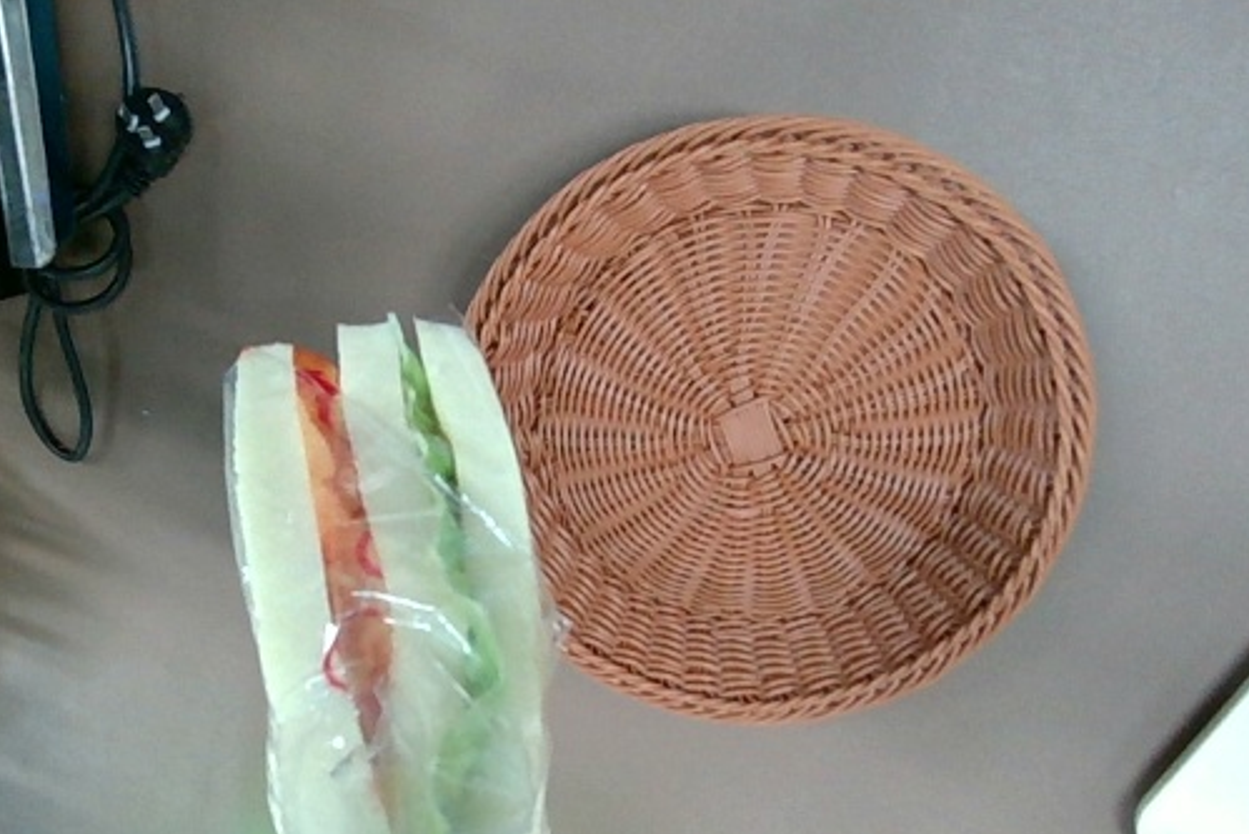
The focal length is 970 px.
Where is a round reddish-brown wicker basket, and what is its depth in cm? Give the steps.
Pixel: (789, 414)
Edges: (711, 120), (889, 700)
Apparent size = sqrt((889 - 711)^2 + (700 - 120)^2) = 607 px
Real size ≈ 28.8 cm
Depth = focal length * real size / apparent size = 970 * 28.8 / 607 = 46.0 cm
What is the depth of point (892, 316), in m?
0.453
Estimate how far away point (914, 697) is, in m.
0.542
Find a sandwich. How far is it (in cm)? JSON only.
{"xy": [384, 614], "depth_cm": 13.4}
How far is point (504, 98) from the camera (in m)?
0.468
